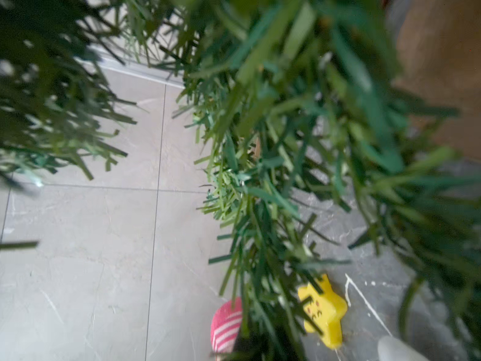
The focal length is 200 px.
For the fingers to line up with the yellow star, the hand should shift 2.1 inches right.
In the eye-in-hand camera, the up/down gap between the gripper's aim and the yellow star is 3.7 inches down.
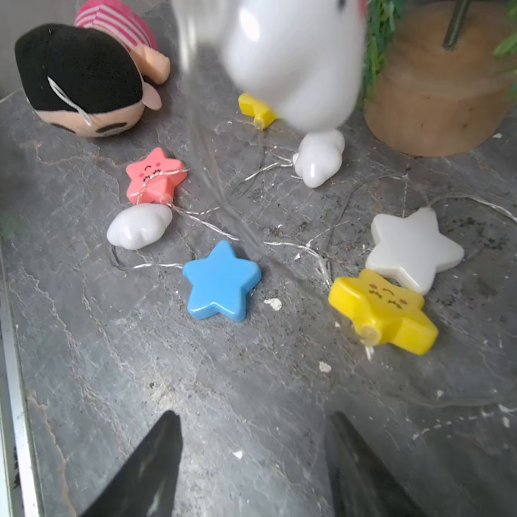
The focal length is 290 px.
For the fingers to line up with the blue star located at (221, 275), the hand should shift 1.1 inches left.
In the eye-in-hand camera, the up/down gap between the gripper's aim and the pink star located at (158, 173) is 1.4 inches up.
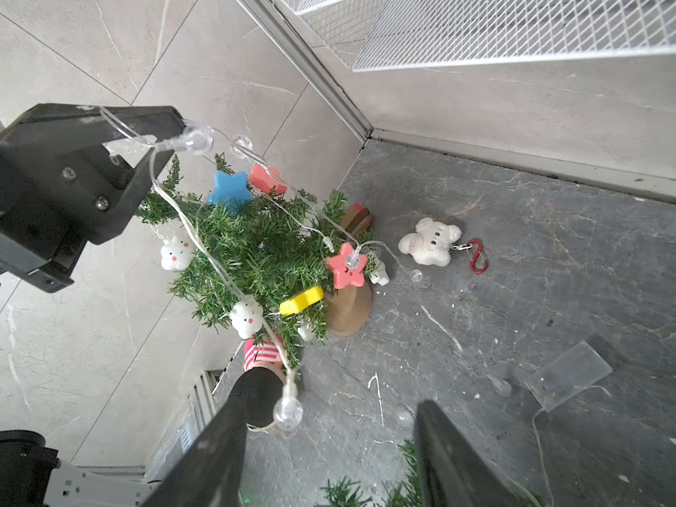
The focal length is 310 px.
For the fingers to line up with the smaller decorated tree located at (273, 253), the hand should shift 3.2 inches left.
